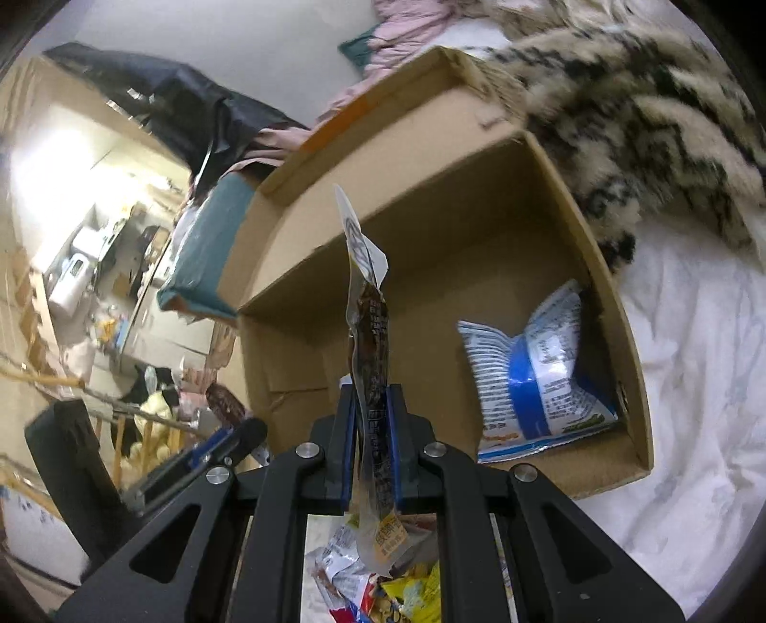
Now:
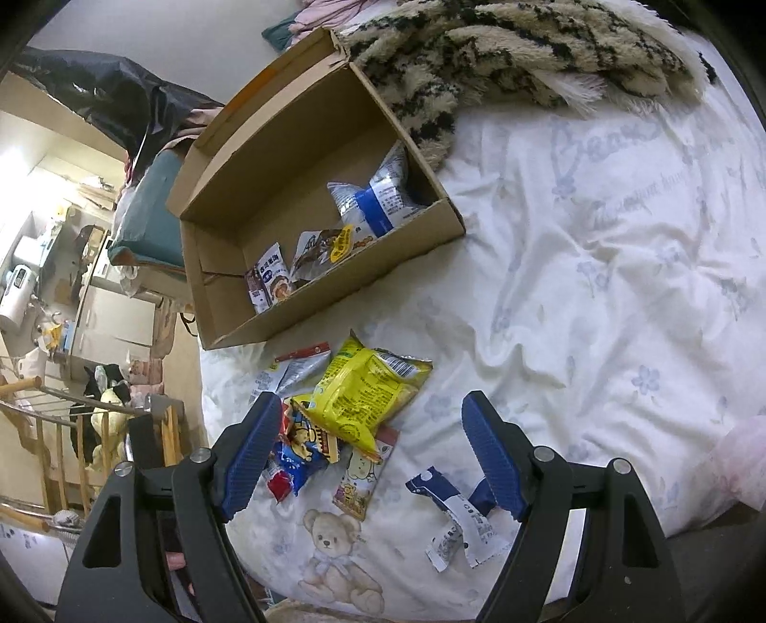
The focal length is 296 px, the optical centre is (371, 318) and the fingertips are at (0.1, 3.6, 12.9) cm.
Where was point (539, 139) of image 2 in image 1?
[726, 306]
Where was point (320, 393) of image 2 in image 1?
[419, 606]
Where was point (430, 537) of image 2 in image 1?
out of view
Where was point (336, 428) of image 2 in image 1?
out of view
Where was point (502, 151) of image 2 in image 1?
[686, 313]
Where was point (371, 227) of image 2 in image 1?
[521, 426]
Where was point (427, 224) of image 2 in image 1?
[603, 456]
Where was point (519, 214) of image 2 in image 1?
[689, 425]
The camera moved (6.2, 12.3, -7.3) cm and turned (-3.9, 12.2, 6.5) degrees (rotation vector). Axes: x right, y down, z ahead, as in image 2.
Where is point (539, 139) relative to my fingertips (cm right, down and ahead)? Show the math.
In image 1: (726, 306)
Lens distortion: too large to triangulate
Depth ≈ 20.5 cm
Right of the camera ≈ 15.7 cm
Down from the camera ≈ -16.7 cm
Offset = (right, down, depth) - fingertips = (15.7, -16.7, 20.5) - (0.1, 3.6, 12.9) = (15.6, -20.3, 7.6) cm
Between the fingers? no
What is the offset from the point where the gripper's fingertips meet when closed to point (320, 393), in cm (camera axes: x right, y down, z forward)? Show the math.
In image 1: (419, 606)
Lens distortion: too large to triangulate
Depth ≈ 21.2 cm
Right of the camera ≈ -3.8 cm
Down from the camera ≈ 5.5 cm
Offset = (right, down, depth) - fingertips = (-3.8, 5.5, 21.2) - (0.1, 3.6, 12.9) = (-3.9, 1.9, 8.3) cm
Between the fingers? no
